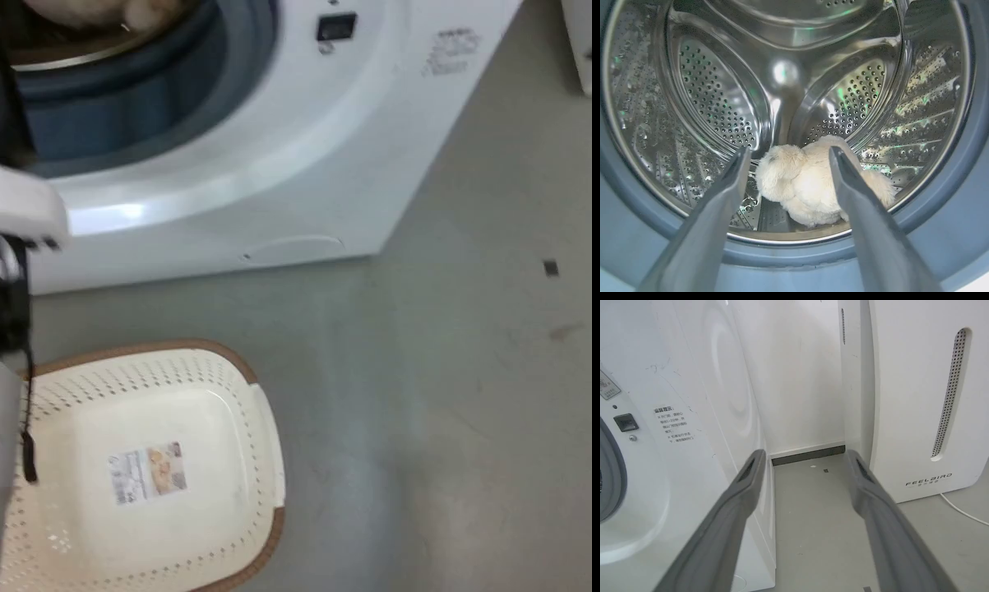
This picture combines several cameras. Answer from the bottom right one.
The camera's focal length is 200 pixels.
Query: Which one is closer up, the spot at column 927, row 520 or the plain white appliance at pixel column 907, row 401?
Result: the plain white appliance at pixel column 907, row 401
Query: Depth reading at the spot at column 973, row 404? Spell it out.
Result: forty-five centimetres
Query: I'm trying to figure out if the spot at column 613, row 553 or the spot at column 837, row 442 is closer to the camera. Which?
Result: the spot at column 613, row 553
